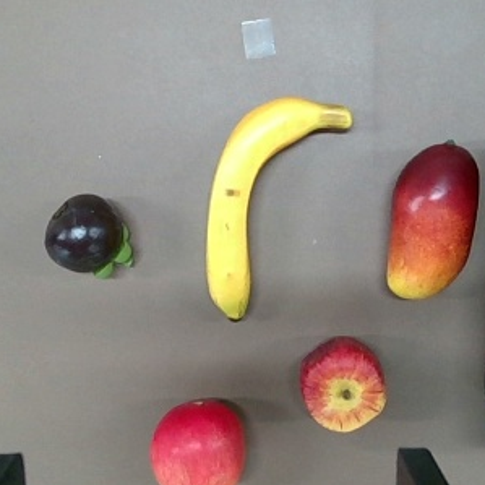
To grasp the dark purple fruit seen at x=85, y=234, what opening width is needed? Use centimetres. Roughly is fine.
Approximately 6 centimetres.

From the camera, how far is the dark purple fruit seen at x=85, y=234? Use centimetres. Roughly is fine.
Approximately 48 centimetres.

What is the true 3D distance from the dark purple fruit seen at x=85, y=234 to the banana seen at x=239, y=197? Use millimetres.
Approximately 120 millimetres.

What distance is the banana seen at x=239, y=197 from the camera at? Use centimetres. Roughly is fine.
Approximately 48 centimetres.

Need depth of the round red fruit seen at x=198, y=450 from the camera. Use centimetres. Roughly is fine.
Approximately 48 centimetres.

